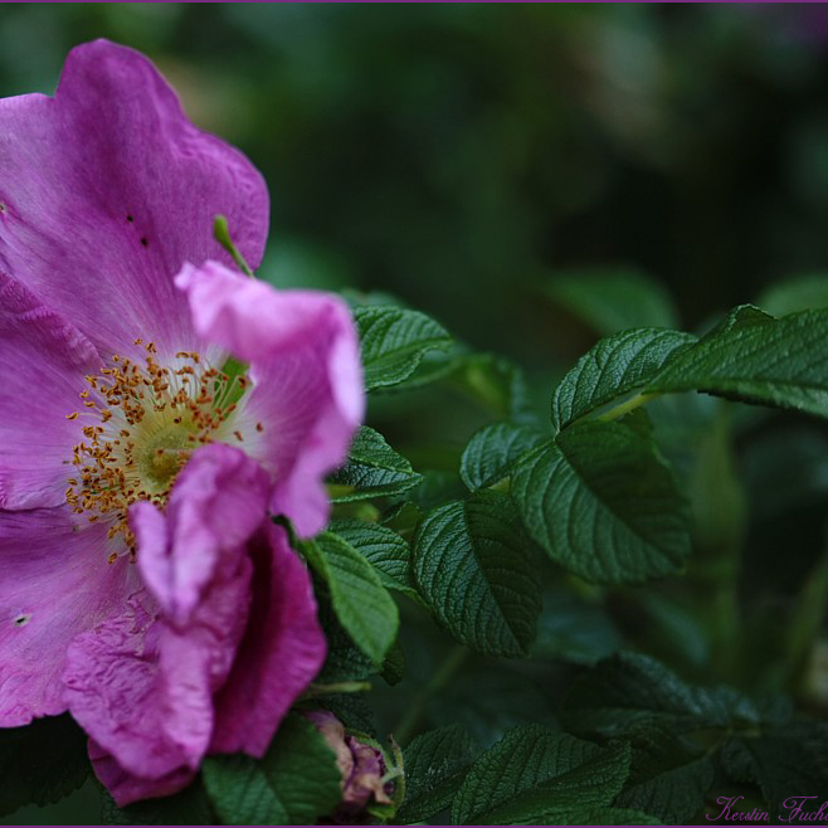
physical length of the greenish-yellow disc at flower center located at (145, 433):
23 millimetres
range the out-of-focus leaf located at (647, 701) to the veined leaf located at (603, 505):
45 millimetres
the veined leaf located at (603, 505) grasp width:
18 millimetres
